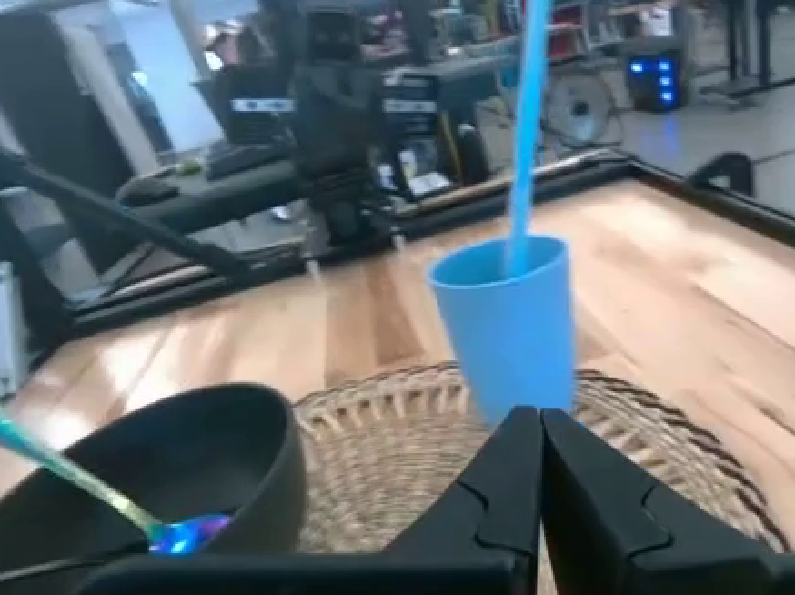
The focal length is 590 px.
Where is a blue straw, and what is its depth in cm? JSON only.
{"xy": [532, 66], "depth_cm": 20.2}
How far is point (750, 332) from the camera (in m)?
0.403
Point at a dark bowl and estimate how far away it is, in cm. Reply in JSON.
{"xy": [201, 455], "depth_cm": 33.1}
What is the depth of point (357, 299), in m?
0.619
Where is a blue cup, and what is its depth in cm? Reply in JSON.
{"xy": [508, 321], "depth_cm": 30.1}
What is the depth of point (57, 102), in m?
4.162
